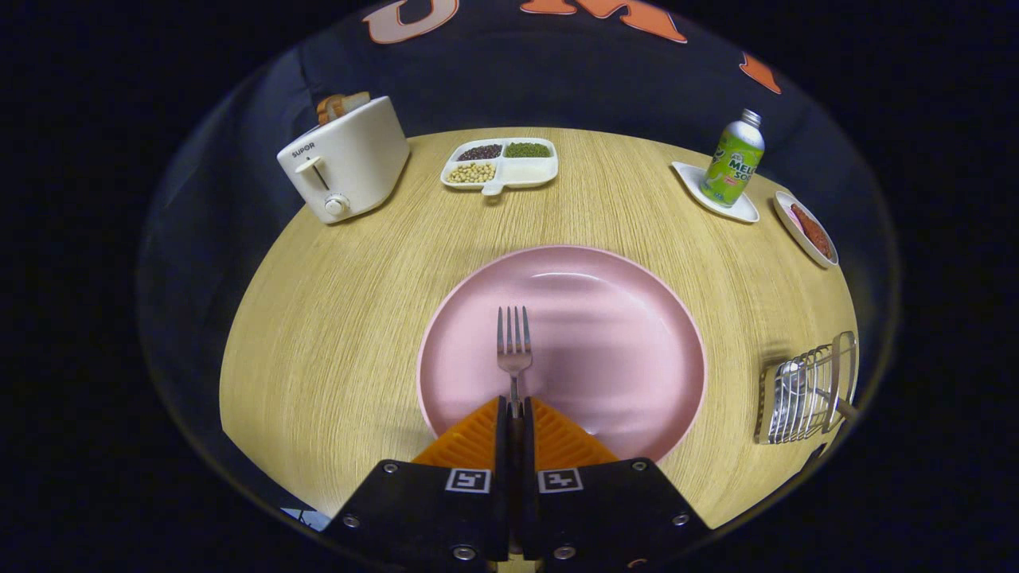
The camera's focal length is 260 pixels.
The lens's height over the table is 187 mm.
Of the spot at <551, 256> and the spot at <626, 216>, the spot at <551, 256> is higher.
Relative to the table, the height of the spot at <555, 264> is 15 mm.
